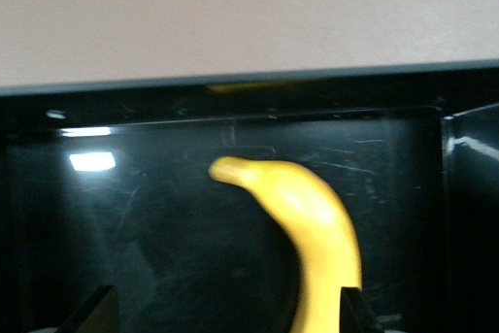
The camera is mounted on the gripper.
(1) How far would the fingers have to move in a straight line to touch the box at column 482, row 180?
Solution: I estimate 179mm.
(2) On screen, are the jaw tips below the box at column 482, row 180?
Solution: Yes.
